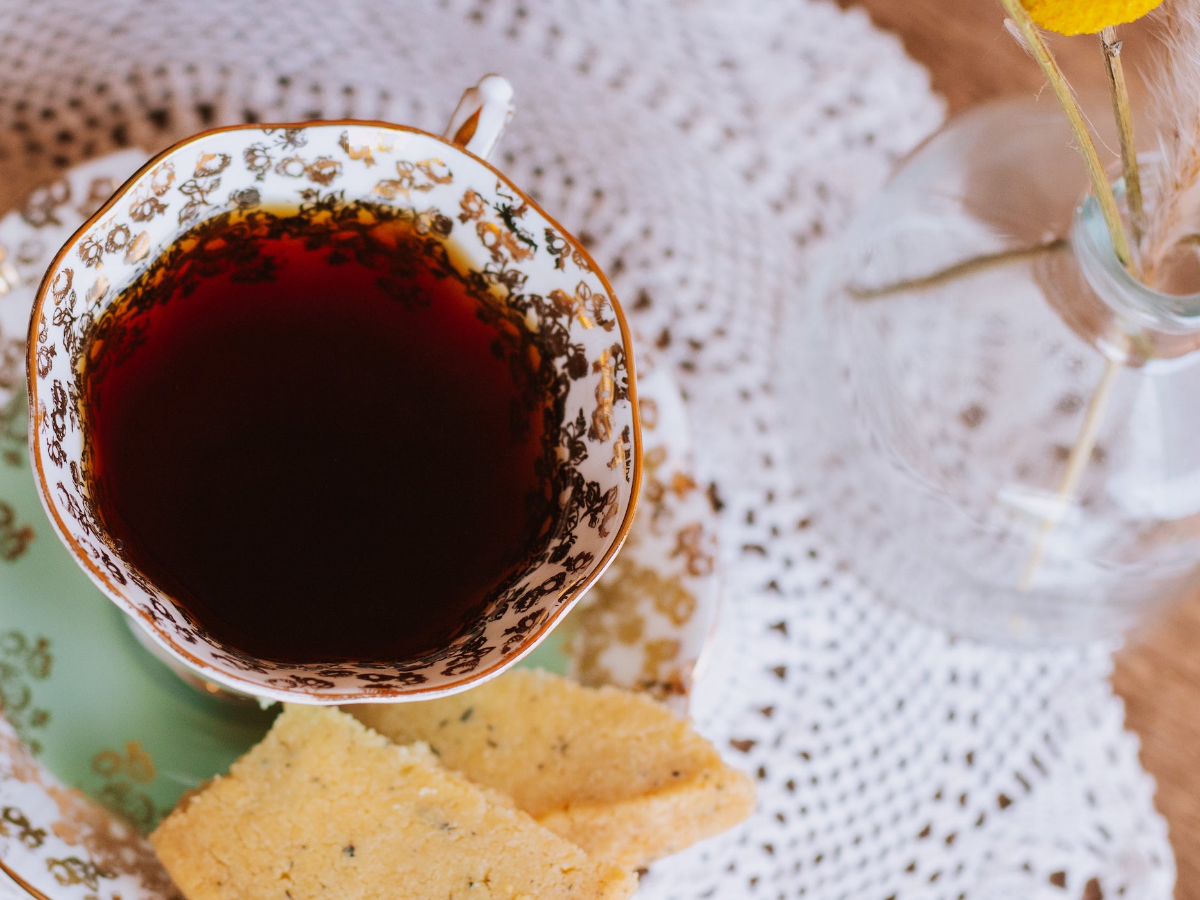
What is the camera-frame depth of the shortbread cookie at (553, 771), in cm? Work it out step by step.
Opposite edges: (348, 708), (752, 806)
True span across the line of sight: about 7.0 cm
Apparent span = sqrt((752 - 348)^2 + (806 - 708)^2) = 416 px
Focal length: about 3360 px
Depth = focal length * true span / apparent span = 3360 * 7.0 / 416 = 56.5 cm
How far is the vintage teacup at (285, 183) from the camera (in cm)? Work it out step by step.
Opposite edges: (28, 415), (636, 415)
True span across the line of sight: about 9.8 cm
Apparent span = 636 - 28 = 608 px
Depth = focal length * true span / apparent span = 3360 * 9.8 / 608 = 54.2 cm
